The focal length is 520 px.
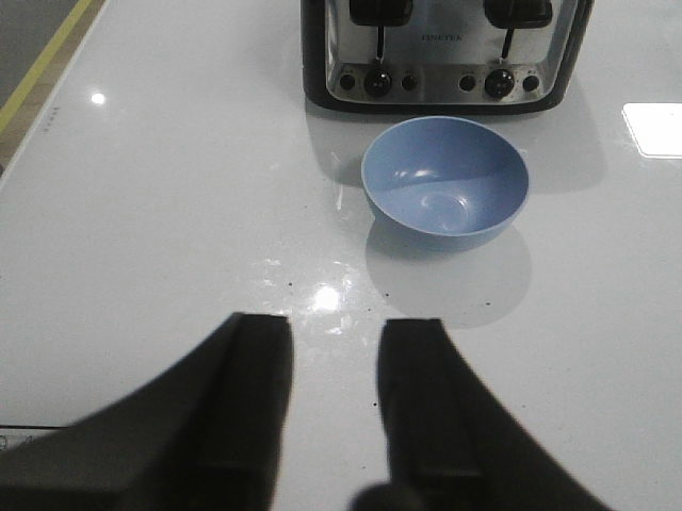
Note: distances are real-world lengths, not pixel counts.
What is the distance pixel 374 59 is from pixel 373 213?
0.165m

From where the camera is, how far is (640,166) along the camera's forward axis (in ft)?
1.629

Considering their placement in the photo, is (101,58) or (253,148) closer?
(253,148)

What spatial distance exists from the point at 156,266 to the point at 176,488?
15.37 inches

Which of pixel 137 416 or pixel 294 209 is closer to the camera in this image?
pixel 137 416

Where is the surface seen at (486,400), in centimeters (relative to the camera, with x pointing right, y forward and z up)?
(2.4, 8.8, -2.8)

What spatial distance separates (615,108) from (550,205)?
16.5 cm

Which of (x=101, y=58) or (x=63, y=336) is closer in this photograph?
(x=63, y=336)

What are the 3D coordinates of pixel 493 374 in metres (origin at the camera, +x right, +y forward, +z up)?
(0.108, 0.373, -0.101)

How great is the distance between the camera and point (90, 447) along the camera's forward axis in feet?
0.228

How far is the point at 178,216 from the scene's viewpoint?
1.547 ft

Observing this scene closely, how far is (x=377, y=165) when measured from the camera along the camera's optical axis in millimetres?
458

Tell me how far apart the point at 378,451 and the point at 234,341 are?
0.272 meters

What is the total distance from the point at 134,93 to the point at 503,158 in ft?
1.321

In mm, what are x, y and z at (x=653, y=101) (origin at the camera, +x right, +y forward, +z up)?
(328, 554, 137)

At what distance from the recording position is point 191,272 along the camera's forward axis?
0.434m

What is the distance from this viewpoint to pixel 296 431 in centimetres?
35.2

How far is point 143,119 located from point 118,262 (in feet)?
0.609

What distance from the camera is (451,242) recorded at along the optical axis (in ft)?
1.274

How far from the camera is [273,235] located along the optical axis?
17.95 inches

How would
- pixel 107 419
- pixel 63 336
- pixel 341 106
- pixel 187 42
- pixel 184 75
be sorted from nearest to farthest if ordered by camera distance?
pixel 107 419 → pixel 63 336 → pixel 341 106 → pixel 184 75 → pixel 187 42

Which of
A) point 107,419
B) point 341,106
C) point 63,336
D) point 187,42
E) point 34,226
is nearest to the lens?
point 107,419

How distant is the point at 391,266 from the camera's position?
43.3cm
